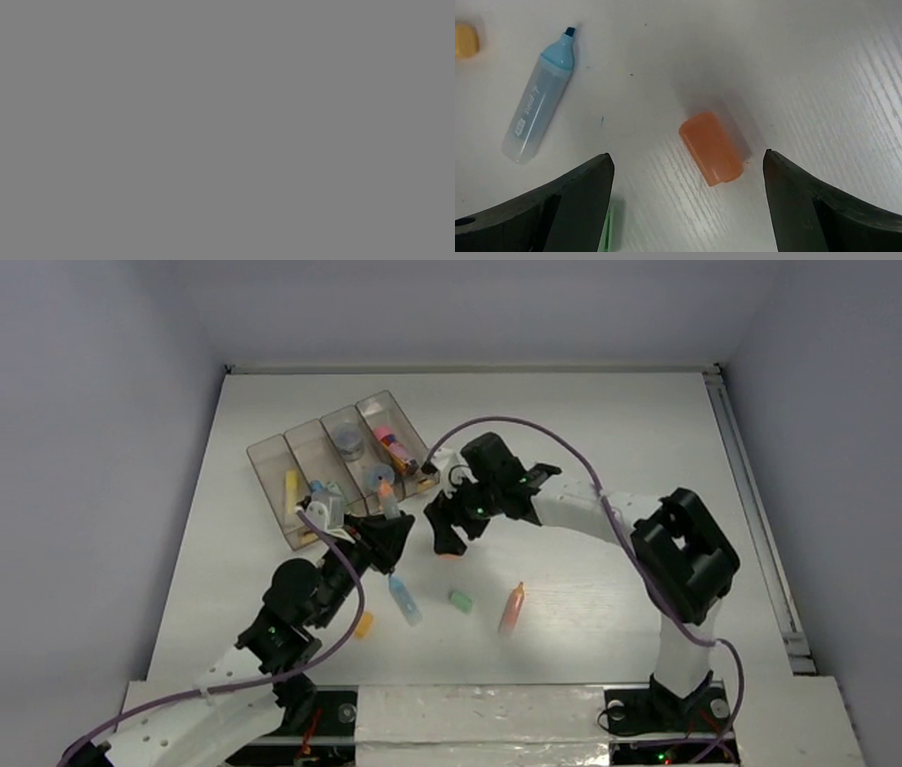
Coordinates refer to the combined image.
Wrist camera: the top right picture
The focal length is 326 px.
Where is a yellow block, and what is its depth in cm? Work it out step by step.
Location: (455, 39)
Endpoints: (457, 23), (457, 59)
Size in pixels = 59 - 23 = 36 px
Actual size ≈ 2.6 cm
Distance from the camera = focal length * actual size / size in pixels = 326 * 2.6 / 36 = 23.5 cm
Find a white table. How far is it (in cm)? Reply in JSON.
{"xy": [804, 16], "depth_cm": 17.9}
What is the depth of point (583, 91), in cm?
22.3
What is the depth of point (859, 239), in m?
0.061
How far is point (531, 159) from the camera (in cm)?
24.2
